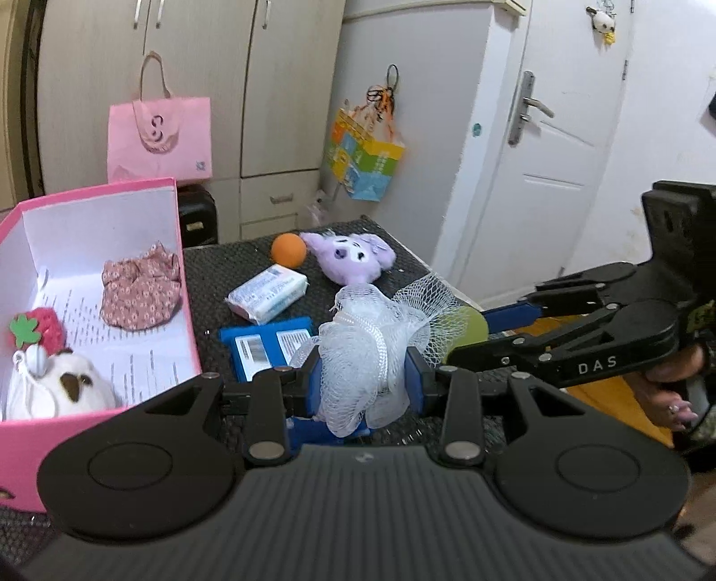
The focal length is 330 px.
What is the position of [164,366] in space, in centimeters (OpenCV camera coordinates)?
(-16.5, 7.6, 23.6)

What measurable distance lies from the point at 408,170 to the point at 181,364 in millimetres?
831

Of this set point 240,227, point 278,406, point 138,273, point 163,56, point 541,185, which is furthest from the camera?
point 240,227

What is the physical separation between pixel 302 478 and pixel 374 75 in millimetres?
1148

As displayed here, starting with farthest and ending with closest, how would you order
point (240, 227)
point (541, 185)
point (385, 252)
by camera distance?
1. point (240, 227)
2. point (541, 185)
3. point (385, 252)

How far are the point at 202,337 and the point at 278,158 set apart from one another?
1022 millimetres

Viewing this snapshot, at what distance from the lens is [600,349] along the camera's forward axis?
0.125 metres

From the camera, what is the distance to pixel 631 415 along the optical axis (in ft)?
3.333

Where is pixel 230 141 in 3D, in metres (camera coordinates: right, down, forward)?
(-0.443, -0.452, 1.001)

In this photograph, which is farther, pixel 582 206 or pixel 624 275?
pixel 582 206

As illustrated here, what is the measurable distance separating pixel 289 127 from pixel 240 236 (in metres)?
0.456

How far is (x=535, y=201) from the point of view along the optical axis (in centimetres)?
102.2

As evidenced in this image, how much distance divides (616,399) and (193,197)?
5.986 feet

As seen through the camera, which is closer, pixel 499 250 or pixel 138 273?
pixel 138 273

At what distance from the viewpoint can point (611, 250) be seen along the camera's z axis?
49.50 inches

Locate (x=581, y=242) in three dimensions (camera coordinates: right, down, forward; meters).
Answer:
(1.079, -0.161, 1.377)

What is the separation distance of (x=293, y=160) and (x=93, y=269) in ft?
3.312

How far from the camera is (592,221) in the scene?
1.308m

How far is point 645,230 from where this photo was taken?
1085mm

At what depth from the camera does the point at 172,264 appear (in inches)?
11.95

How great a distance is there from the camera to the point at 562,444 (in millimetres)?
53

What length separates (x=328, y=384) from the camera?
14.4 cm

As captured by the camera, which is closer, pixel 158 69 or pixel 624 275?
pixel 624 275
